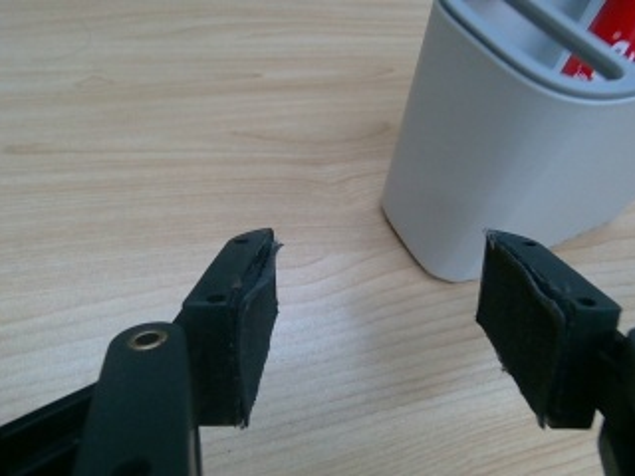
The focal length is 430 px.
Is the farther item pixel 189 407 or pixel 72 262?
pixel 72 262

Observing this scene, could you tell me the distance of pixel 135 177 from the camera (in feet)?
0.755

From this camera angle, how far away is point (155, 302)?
0.623ft

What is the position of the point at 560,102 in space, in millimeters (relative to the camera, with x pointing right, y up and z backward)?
(69, 39, -119)

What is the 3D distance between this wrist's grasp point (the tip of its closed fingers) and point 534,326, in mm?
45

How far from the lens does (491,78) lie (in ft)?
0.429

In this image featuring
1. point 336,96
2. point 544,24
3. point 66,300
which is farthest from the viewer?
point 336,96

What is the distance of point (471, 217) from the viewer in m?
0.170

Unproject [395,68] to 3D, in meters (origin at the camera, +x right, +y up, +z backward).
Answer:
(0.059, 0.127, -0.318)

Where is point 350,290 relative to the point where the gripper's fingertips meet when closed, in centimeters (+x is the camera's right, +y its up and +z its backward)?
(0.1, -1.7, -9.0)

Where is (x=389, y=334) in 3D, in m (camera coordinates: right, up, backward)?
(0.033, -0.043, -0.191)

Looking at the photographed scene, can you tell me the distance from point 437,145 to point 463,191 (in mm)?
21

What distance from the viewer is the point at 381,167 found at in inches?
9.98

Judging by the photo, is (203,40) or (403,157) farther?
(203,40)

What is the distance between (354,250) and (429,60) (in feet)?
0.317

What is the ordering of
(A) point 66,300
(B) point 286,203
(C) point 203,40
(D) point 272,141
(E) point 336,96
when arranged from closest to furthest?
(A) point 66,300 → (B) point 286,203 → (D) point 272,141 → (E) point 336,96 → (C) point 203,40

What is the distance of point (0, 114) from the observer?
24.8cm

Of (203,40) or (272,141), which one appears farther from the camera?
(203,40)

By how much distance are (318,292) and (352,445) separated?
0.219 ft

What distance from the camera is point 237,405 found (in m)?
0.076

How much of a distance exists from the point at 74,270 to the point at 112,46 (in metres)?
0.179

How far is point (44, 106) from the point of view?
25.5cm

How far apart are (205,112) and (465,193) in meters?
0.172

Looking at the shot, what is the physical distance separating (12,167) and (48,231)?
0.159ft

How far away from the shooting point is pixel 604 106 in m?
0.120

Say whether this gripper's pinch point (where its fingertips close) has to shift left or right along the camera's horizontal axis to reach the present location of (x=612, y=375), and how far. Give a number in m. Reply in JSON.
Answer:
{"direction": "right", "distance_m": 0.032}

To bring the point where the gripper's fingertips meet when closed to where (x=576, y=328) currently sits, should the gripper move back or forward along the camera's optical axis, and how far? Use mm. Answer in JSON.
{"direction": "back", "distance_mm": 45}
